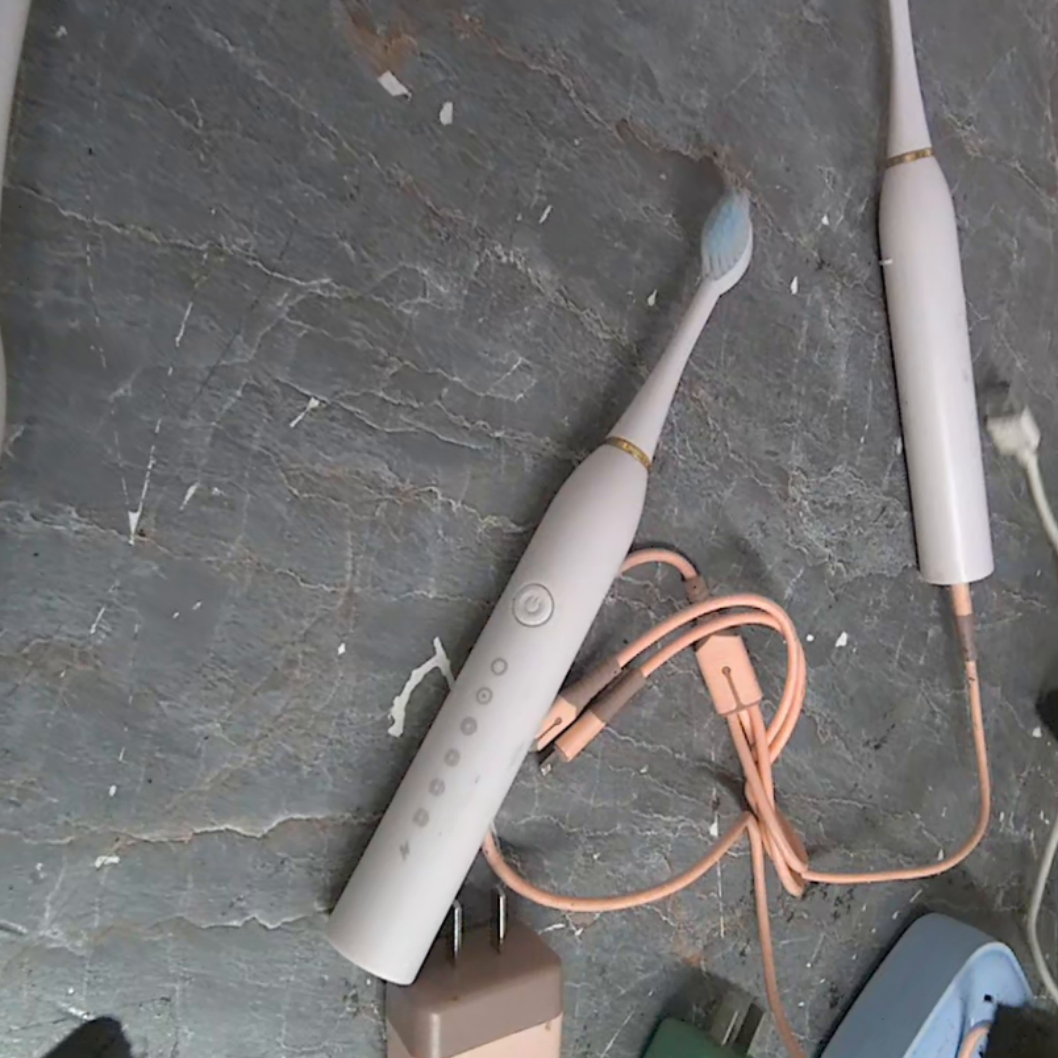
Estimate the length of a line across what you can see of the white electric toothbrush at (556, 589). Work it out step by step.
Real size ≈ 20.8 cm
Opposite edges: (363, 967), (749, 214)
Apparent size = √((749 - 363)² + (967 - 214)²) = 846 px
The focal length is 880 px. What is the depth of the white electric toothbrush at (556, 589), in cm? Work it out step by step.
Depth = focal length × real size / apparent size = 880 × 20.8 / 846 = 21.6 cm
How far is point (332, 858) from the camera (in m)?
0.22
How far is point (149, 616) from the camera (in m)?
0.19
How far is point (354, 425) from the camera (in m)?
0.21
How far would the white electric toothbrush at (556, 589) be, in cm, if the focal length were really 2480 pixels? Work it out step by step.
Depth = focal length × real size / apparent size = 2480 × 20.8 / 846 = 61.0 cm
